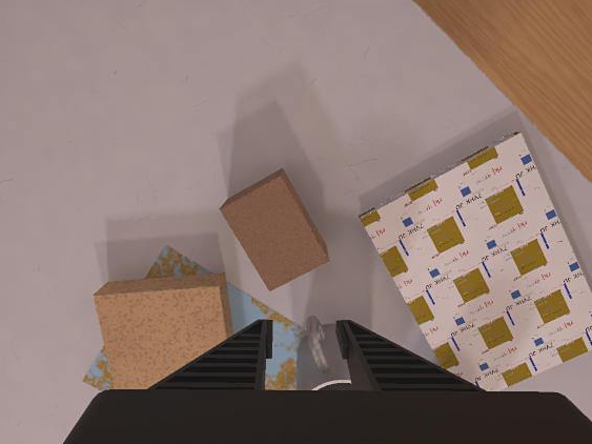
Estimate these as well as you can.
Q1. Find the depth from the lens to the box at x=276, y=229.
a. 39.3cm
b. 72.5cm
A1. a.

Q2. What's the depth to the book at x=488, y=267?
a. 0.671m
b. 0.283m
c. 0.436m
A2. c.

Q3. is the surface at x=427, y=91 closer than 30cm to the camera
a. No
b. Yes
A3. a.

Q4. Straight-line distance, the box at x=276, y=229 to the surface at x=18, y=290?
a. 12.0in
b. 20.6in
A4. a.

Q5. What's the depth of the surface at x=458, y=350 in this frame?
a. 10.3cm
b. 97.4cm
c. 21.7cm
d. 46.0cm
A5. d.

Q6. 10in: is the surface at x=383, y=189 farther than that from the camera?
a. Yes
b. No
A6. a.

